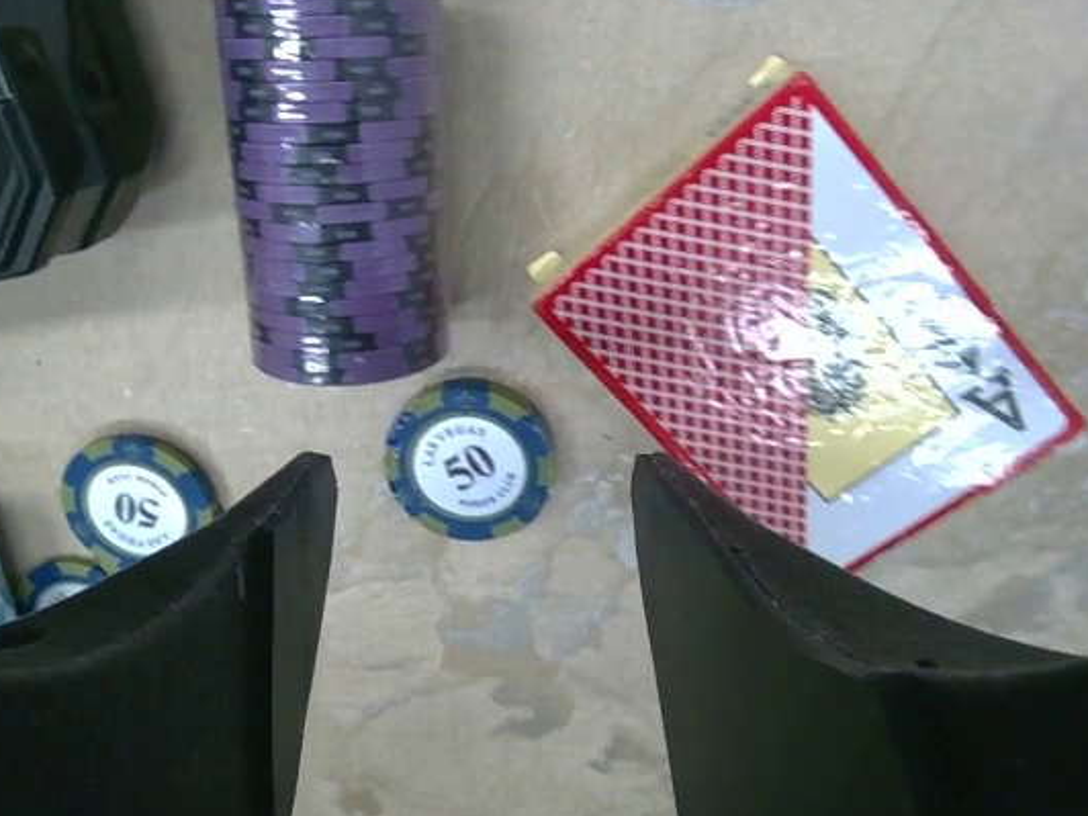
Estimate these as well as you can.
1. Edge to edge, how wide is the blue-rimmed chip at (467, 438)?
From the image, the width of the blue-rimmed chip at (467, 438) is estimated at 3.9 cm.
